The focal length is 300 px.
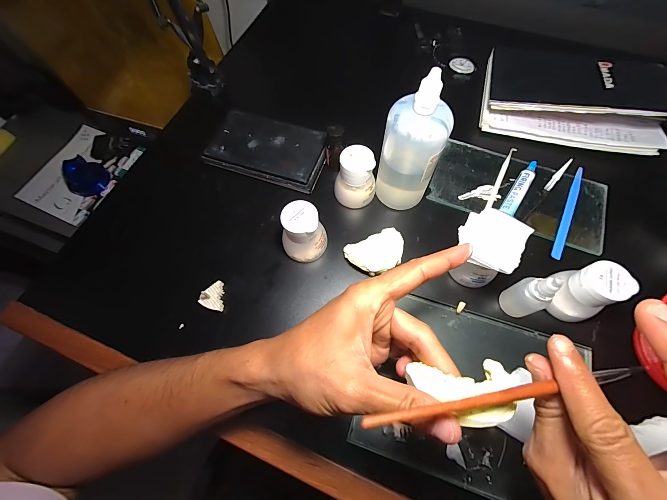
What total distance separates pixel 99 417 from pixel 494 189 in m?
0.444

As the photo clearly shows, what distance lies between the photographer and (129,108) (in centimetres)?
64.2

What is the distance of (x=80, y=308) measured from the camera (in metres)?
0.449

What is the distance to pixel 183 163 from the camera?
0.488m

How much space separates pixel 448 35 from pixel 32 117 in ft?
3.146

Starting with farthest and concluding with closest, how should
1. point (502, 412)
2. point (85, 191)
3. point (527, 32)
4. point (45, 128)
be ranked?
1. point (45, 128)
2. point (85, 191)
3. point (527, 32)
4. point (502, 412)

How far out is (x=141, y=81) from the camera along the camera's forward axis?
20.62 inches

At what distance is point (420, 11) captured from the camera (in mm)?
506

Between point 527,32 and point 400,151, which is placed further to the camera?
point 527,32

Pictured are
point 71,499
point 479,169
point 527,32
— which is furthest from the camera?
point 527,32

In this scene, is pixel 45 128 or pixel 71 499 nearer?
pixel 71 499

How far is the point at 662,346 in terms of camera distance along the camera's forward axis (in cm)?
13.1

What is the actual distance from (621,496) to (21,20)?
2.723 feet

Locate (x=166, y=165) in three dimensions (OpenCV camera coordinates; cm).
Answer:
(-25.9, -13.0, 46.1)

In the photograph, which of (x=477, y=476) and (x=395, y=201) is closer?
(x=477, y=476)

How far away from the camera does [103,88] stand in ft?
2.009

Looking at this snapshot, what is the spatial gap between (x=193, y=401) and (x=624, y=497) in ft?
0.797

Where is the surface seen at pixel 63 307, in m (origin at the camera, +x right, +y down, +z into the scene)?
(-0.382, 0.081, 0.422)

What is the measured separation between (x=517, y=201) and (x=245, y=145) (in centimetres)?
33.8

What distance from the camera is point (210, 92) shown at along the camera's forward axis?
461mm

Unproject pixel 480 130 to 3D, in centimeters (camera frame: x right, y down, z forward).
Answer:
(20.3, -16.4, 41.1)

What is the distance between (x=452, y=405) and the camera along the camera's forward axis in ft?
0.498

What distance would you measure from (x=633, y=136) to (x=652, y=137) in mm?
19
